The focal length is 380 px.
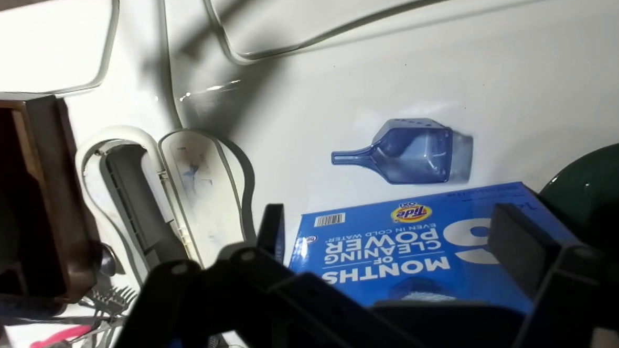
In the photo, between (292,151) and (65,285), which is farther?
(65,285)

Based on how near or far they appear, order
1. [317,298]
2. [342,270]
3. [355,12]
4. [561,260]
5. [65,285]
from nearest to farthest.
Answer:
[317,298], [561,260], [342,270], [355,12], [65,285]

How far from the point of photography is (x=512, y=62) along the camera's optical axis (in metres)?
0.434

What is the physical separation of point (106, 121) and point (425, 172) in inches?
16.19

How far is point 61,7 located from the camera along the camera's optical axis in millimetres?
519

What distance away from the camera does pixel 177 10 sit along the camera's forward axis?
497 mm

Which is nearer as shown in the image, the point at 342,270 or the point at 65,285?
the point at 342,270

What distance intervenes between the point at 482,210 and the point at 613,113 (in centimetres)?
19.3

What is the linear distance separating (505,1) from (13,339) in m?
0.917

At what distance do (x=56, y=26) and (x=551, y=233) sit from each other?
2.091ft

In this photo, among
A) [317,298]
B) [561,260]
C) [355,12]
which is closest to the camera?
[317,298]

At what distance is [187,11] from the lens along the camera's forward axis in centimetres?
49.4

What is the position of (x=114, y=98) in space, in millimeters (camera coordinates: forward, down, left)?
(500, -97, 251)

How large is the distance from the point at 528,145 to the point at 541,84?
7.5 cm

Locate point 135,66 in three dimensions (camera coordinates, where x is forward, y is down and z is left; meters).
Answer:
(0.493, -0.137, 0.221)

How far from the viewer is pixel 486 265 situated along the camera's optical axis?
33.8cm

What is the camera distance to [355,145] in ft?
1.608

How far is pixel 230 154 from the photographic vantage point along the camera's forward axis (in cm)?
48.7

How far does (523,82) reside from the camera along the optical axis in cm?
44.0

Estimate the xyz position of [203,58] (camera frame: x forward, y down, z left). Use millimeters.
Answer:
(485, -145, 133)

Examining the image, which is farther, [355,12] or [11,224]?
[11,224]

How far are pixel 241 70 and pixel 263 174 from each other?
0.137 metres

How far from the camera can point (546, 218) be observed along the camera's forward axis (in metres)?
0.395
